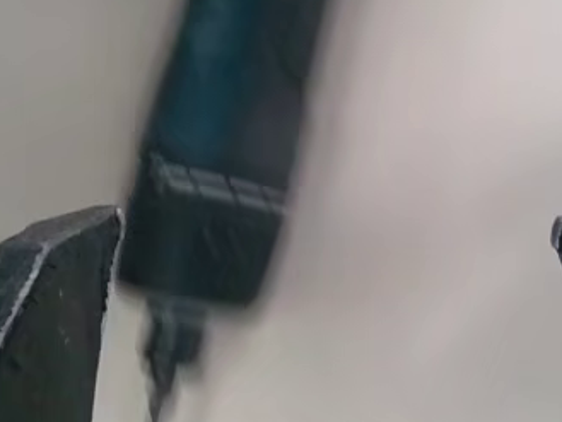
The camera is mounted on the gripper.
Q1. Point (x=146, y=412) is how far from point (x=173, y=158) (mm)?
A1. 70 millimeters

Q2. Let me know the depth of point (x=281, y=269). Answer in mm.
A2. 178 millimeters

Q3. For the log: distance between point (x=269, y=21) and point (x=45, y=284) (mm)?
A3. 99 millimeters

